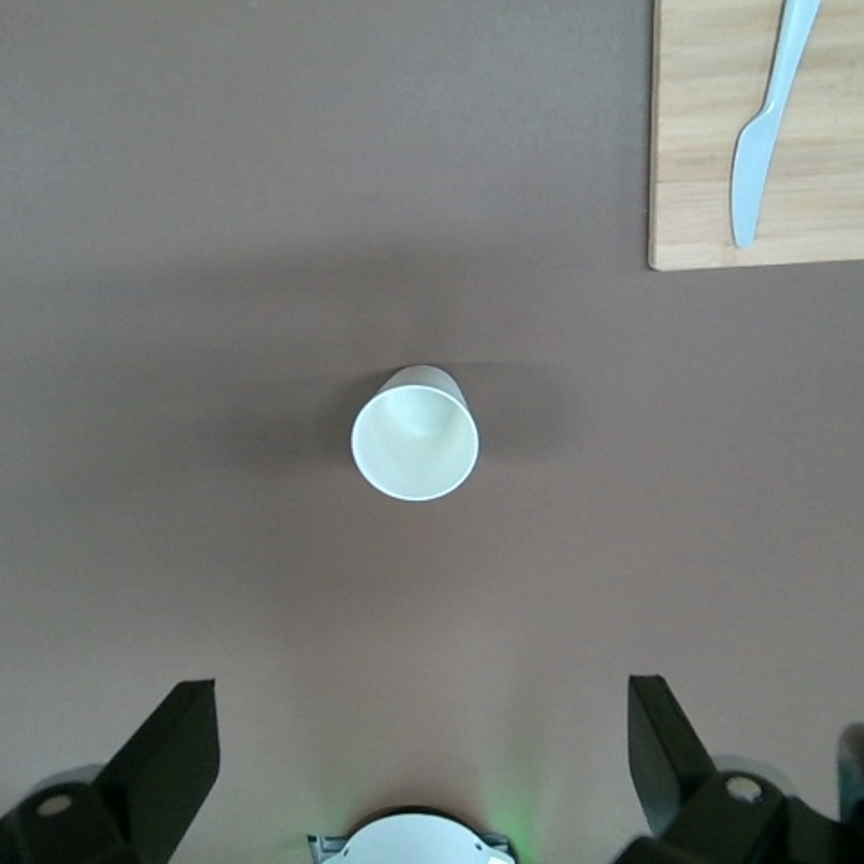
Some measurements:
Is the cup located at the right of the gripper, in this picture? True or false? false
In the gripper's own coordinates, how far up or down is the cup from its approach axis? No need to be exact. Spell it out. up by two centimetres
